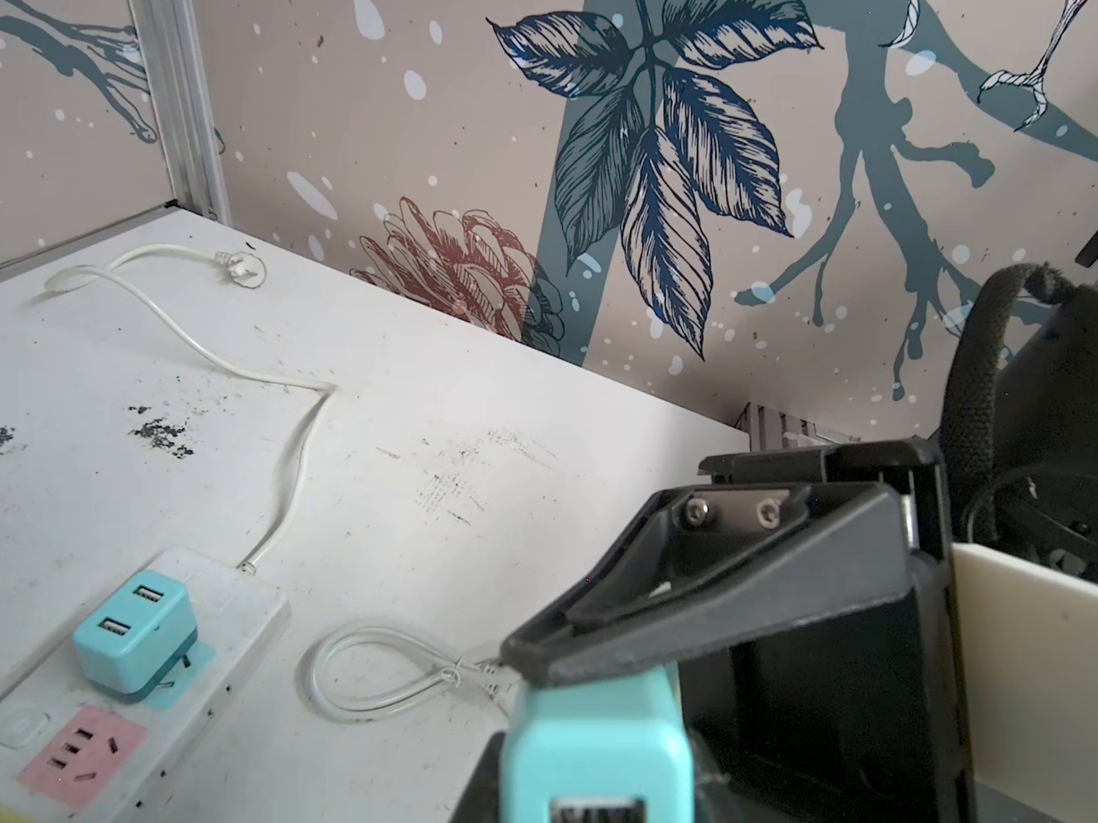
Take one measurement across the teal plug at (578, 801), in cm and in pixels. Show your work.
Real span ~ 2.5 cm
Opposite edges: (500, 801), (692, 801)
Apparent span = 692 - 500 = 192 px
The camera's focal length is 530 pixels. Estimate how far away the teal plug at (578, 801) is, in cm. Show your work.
Distance = focal length * real span / apparent span = 530 * 2.5 / 192 = 6.9 cm
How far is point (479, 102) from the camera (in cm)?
51.7
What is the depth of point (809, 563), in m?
0.097
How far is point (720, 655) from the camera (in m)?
0.144
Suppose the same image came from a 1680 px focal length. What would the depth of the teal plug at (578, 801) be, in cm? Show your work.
Distance = focal length * real span / apparent span = 1680 * 2.5 / 192 = 21.9 cm
